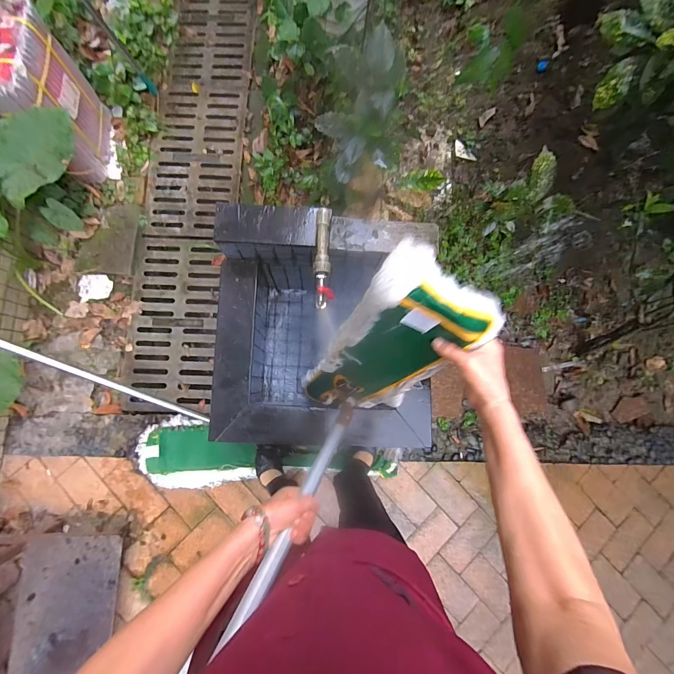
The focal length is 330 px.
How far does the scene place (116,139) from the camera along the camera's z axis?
1327mm

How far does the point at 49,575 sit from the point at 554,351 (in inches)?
74.52

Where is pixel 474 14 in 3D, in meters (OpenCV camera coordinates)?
(0.600, -1.408, 1.452)

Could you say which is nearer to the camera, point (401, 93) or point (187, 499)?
point (187, 499)

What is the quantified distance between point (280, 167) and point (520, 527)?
1.35 meters

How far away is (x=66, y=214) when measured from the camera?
1.16 metres

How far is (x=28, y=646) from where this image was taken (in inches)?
37.30

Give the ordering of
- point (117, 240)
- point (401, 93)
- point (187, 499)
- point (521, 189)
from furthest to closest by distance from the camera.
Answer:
point (401, 93) → point (117, 240) → point (187, 499) → point (521, 189)

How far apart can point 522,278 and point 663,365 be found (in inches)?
27.70

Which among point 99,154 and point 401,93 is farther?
point 401,93

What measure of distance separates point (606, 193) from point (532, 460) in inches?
64.02

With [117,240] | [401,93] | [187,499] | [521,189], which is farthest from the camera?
[401,93]

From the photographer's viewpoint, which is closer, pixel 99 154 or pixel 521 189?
pixel 521 189

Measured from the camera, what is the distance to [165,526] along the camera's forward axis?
45.22 inches

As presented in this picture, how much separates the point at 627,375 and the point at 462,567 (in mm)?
1045

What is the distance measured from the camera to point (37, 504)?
114.3cm

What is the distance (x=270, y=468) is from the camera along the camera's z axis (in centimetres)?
119.1

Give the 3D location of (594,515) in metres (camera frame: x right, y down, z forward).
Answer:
(1.006, 0.697, 1.302)

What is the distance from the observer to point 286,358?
1.26 metres

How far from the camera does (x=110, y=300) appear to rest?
1.26 meters

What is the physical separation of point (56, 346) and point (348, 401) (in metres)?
1.15

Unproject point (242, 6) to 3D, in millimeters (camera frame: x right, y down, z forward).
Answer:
(-413, -1436, 1449)

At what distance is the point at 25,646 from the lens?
946mm
